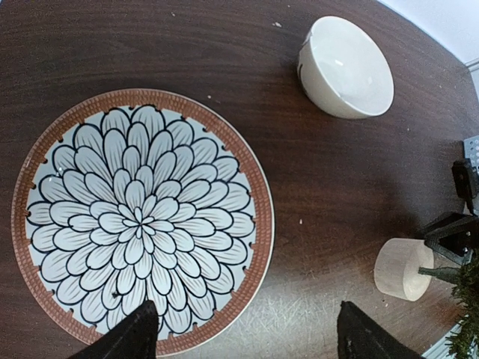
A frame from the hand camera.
**Question:** With pixel columns counted from the left edge, is the centre column minus the flower-patterned plate @ [142, 197]'s column negative or positive?
**Answer:** Positive.

**Question:** Would pulling the flower-patterned plate @ [142, 197] to the left bring it closer to the centre of the photo?
**Answer:** No.

**Question:** Splitting the image down the middle, would the right piece hold less or more of the white bowl @ [345, 75] than the left piece?
**Answer:** More.

